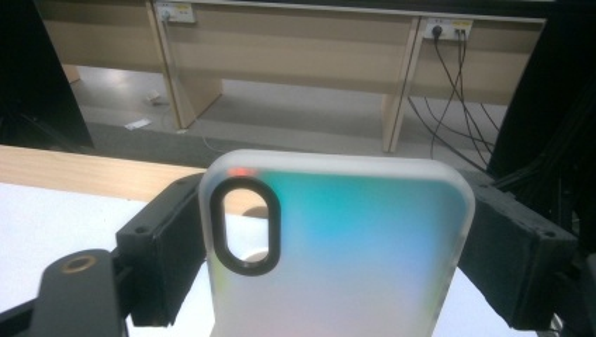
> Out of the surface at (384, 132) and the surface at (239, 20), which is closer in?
The surface at (239, 20).
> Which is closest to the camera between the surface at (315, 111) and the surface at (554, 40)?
The surface at (554, 40).
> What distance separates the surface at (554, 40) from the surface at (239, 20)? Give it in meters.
~1.17 meters.
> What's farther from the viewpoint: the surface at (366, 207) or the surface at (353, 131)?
The surface at (353, 131).
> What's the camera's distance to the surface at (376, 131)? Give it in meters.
~1.83 meters.
